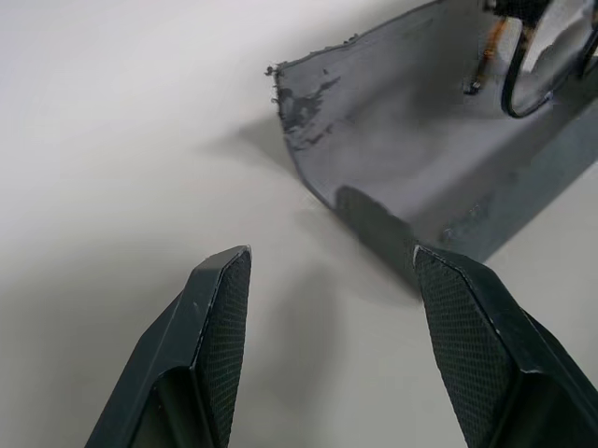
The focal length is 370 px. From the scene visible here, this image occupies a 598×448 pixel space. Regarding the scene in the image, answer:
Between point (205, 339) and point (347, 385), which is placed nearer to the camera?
point (205, 339)

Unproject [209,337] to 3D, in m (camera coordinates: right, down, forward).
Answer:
(-0.016, 0.020, 0.066)

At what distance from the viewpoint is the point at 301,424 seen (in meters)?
0.108

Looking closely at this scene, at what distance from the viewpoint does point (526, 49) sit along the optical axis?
140 mm

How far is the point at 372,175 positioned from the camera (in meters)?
0.174

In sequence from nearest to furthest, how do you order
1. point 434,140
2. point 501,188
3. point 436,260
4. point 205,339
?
point 205,339 → point 436,260 → point 501,188 → point 434,140

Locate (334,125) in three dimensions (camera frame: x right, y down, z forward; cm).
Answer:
(1.8, -5.0, 18.3)

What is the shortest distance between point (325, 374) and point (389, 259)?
0.170ft

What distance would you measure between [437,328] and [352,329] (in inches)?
1.88

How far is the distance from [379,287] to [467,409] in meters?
0.071

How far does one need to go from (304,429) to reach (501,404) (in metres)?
0.063

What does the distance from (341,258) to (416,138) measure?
0.256 feet

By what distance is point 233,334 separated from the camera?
7.9cm

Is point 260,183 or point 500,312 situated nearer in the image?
point 500,312

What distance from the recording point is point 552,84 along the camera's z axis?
17.8 cm

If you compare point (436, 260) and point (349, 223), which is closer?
point (436, 260)

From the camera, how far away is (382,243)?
0.480 feet

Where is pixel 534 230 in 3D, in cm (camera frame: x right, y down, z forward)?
(10.1, 0.2, 15.6)

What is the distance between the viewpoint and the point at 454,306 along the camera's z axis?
3.05 inches

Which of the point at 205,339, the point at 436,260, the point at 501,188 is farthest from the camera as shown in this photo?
the point at 501,188

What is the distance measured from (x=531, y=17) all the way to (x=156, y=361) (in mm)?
161

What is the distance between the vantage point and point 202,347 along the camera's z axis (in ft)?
0.204

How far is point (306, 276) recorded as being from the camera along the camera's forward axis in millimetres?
146
